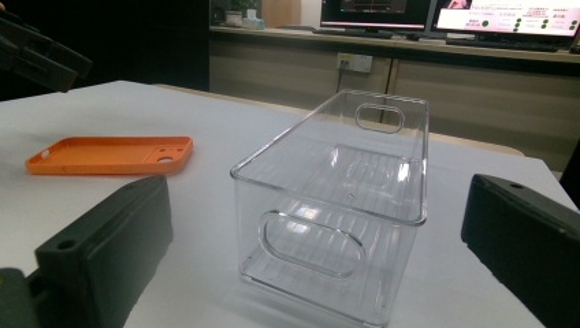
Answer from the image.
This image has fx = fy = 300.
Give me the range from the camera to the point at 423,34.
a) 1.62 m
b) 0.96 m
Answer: a) 1.62 m
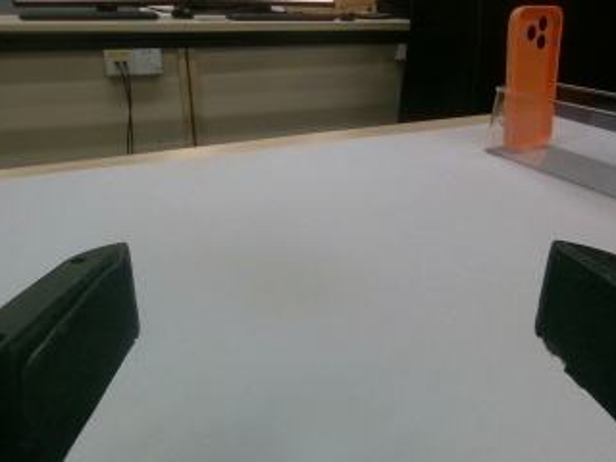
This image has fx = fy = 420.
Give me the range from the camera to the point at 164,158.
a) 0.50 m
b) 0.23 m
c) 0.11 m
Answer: a) 0.50 m
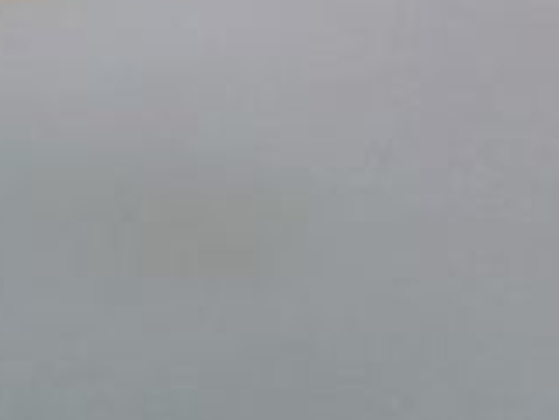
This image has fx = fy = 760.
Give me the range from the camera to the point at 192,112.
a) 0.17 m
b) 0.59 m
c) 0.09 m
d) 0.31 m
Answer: d) 0.31 m
